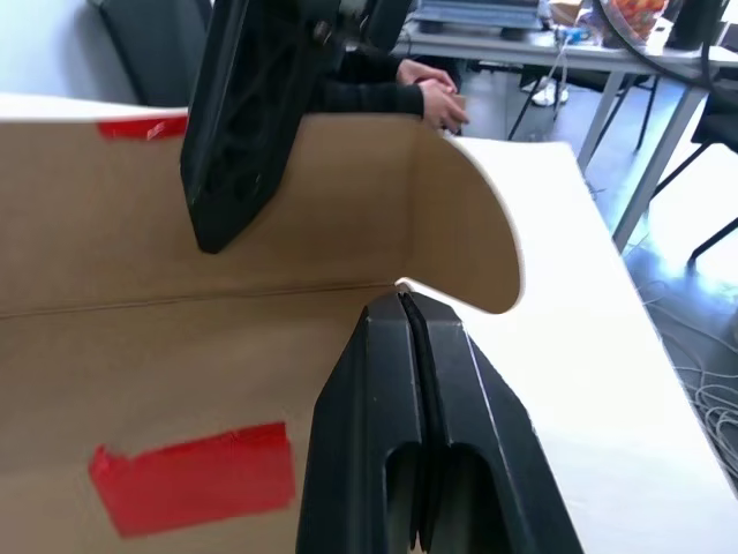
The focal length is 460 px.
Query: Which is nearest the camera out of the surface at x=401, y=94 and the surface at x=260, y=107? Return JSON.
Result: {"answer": "surface at x=260, y=107"}
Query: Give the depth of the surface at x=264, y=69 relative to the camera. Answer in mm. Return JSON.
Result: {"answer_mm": 124}
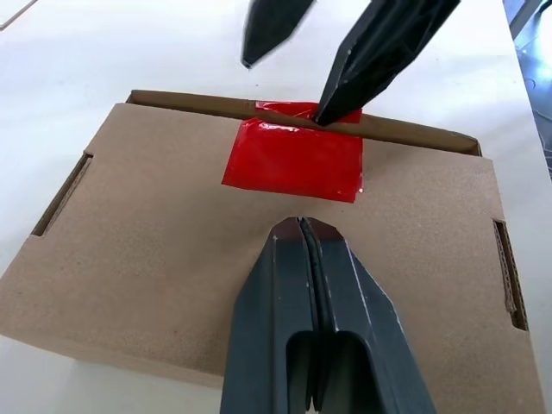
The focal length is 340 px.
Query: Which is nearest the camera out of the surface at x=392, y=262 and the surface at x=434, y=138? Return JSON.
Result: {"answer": "surface at x=392, y=262"}
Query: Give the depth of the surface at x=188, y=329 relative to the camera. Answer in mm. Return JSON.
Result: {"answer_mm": 85}
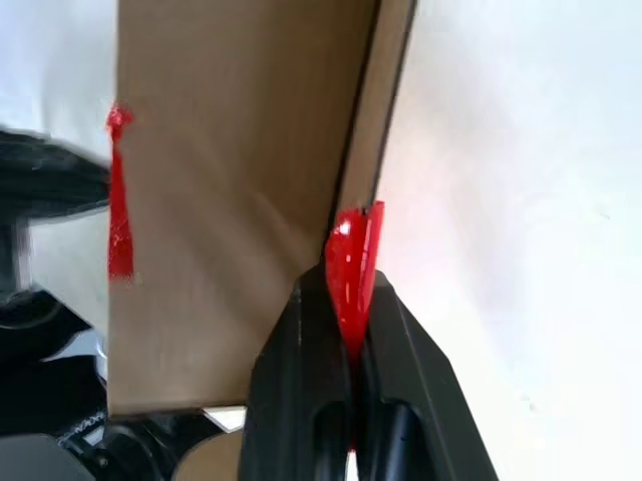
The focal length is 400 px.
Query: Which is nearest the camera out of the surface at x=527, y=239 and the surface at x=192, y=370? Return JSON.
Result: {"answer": "surface at x=192, y=370"}
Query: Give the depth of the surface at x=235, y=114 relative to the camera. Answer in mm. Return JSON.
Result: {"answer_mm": 109}
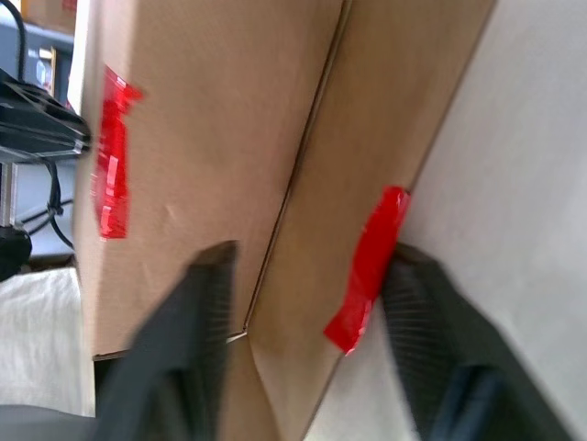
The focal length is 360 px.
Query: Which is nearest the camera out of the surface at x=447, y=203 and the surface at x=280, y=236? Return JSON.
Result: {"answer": "surface at x=447, y=203"}
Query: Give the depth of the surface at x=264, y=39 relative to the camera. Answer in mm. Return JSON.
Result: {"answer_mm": 96}
